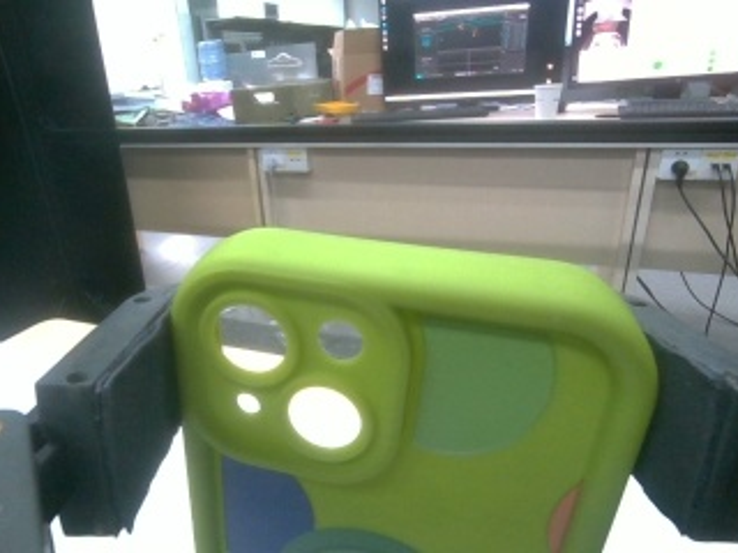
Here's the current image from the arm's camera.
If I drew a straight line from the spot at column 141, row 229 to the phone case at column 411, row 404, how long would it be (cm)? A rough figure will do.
Roughly 212 cm in a straight line.
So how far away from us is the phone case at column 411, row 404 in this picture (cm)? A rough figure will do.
It's roughly 8 cm from the lens.
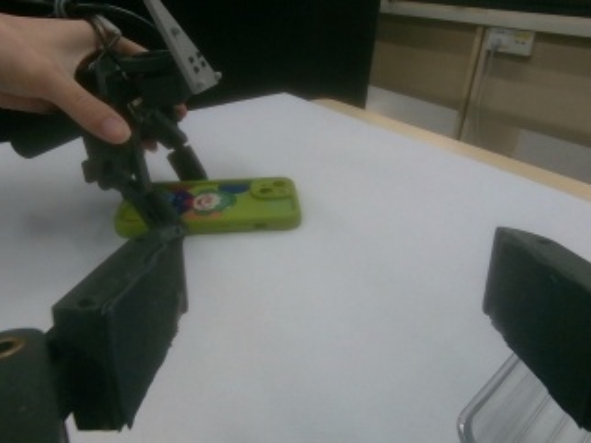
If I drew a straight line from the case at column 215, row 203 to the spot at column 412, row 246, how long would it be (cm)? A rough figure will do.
Roughly 17 cm in a straight line.
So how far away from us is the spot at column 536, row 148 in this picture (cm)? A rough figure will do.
It's roughly 158 cm from the lens.
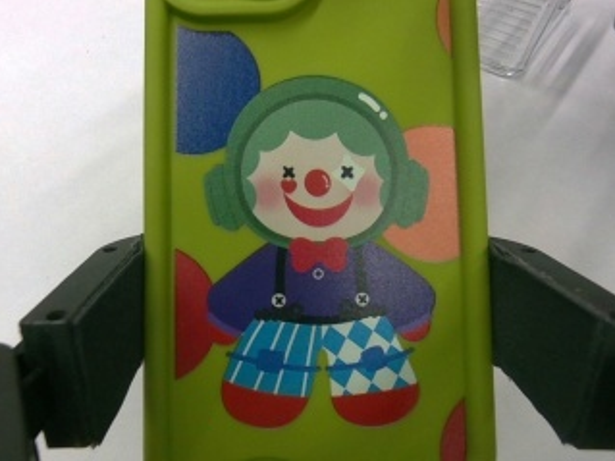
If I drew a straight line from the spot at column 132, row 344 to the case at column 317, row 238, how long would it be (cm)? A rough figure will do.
Roughly 4 cm in a straight line.
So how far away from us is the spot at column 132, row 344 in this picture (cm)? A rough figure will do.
It's roughly 8 cm from the lens.
